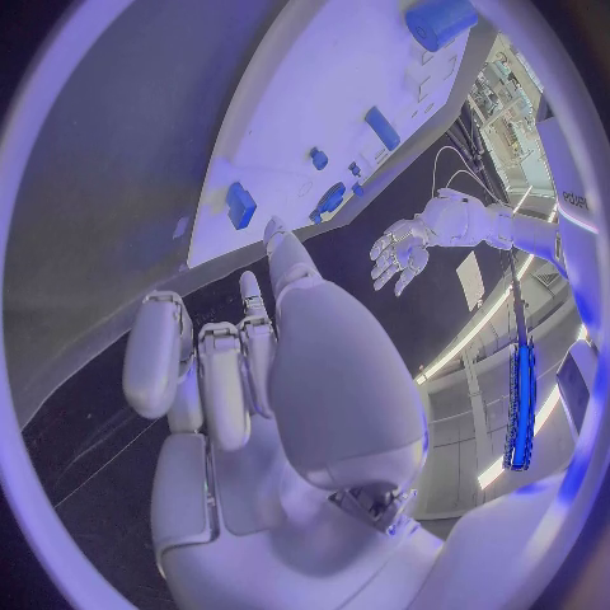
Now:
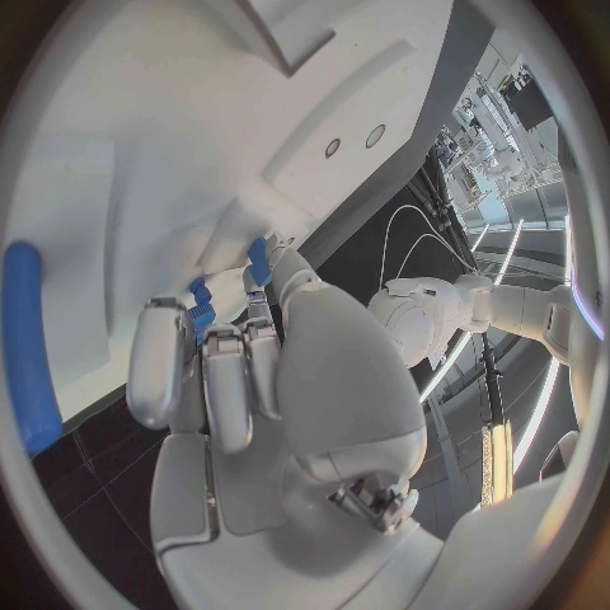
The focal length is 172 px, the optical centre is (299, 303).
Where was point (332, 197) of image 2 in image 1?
[405, 133]
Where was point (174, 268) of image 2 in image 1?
[356, 146]
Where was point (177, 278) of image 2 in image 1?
[352, 152]
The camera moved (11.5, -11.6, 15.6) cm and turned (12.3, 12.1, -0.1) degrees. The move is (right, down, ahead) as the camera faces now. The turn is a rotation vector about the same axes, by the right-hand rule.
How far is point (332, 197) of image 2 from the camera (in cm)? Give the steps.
Same point in image 1: (405, 133)
Lens distortion: too large to triangulate
Depth by eye ~ 17.1 cm
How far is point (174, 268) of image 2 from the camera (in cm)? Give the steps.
Same point in image 1: (356, 146)
Lens distortion: too large to triangulate
Depth by eye ~ 9.1 cm
